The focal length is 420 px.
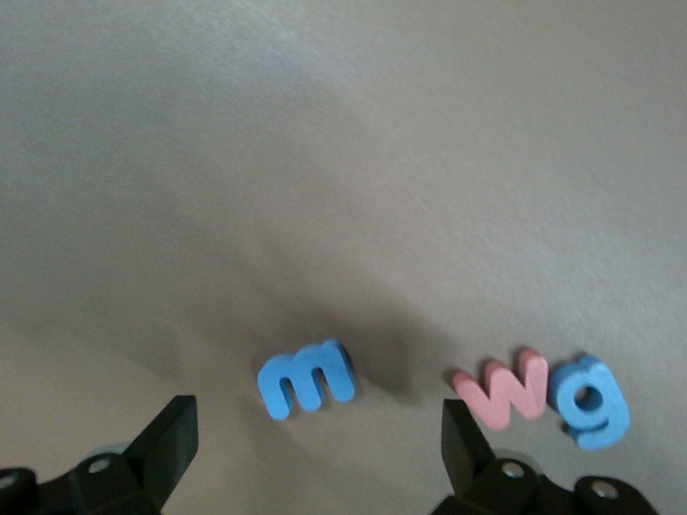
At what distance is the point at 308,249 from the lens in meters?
0.162

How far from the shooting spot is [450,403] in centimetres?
14.3

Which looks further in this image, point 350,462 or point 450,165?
point 350,462

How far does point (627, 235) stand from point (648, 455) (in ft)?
0.297

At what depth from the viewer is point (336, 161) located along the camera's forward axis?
0.156 meters

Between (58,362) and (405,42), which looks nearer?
(405,42)

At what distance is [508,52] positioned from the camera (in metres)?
0.146

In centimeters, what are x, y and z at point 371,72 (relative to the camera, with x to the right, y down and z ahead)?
(0.9, -6.9, 15.0)

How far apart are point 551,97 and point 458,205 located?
4.9 cm

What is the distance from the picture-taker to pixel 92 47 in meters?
0.155

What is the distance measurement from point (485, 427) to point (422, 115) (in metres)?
0.126

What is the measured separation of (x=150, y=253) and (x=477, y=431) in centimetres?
13.6

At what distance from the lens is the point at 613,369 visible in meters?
0.162

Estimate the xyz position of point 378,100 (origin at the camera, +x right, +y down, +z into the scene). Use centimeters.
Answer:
(1.2, -5.9, 15.1)

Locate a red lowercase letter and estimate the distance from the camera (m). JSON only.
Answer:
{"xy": [502, 388], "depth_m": 0.159}

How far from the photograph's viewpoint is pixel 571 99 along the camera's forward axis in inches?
5.78

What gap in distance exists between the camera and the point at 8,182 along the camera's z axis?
16.6cm
